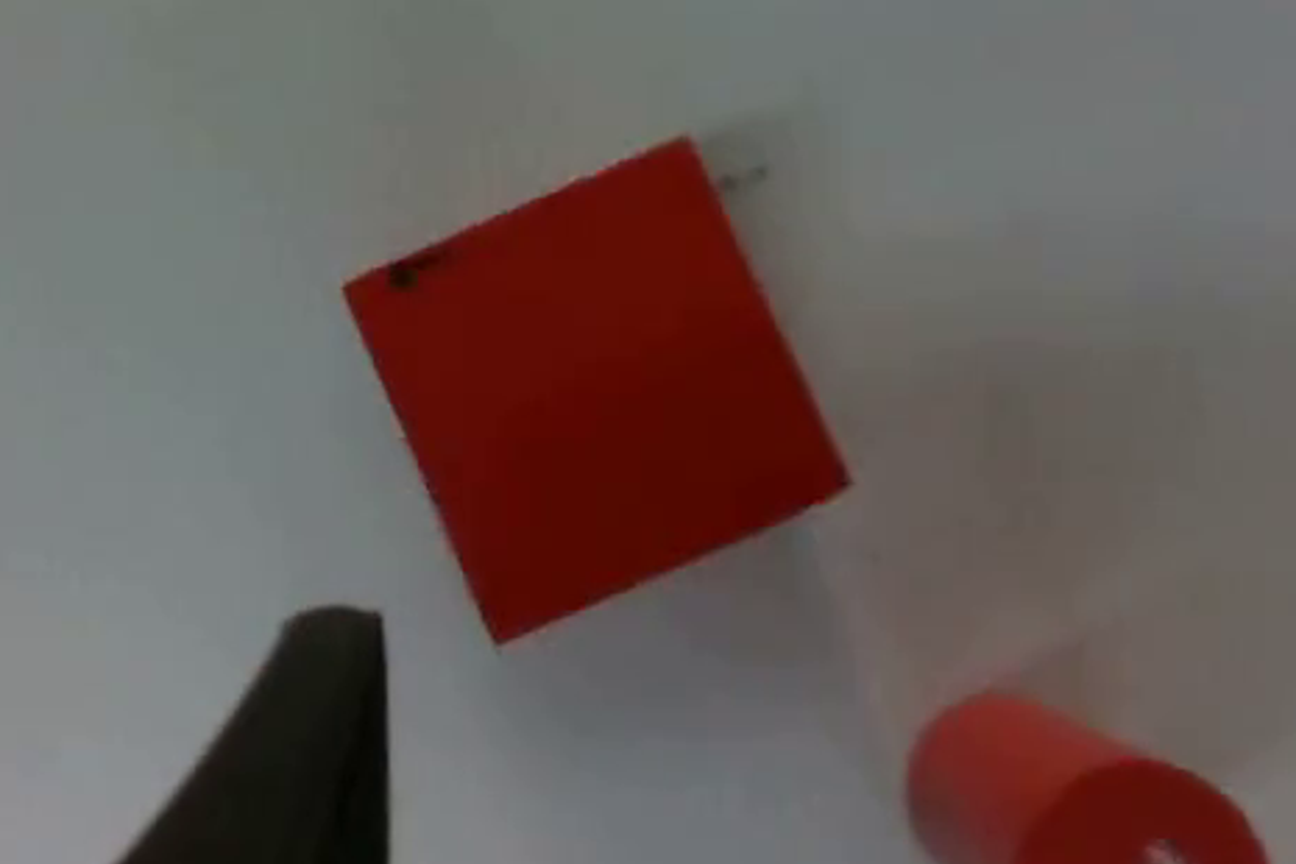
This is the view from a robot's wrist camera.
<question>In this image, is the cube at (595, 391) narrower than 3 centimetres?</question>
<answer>No.</answer>
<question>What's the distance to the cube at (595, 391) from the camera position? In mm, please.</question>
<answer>Depth: 212 millimetres.</answer>
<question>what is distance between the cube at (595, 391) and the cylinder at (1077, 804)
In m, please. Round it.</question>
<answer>Approximately 0.07 metres.</answer>
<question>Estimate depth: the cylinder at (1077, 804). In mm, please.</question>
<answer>The cylinder at (1077, 804) sits about 196 millimetres away.</answer>
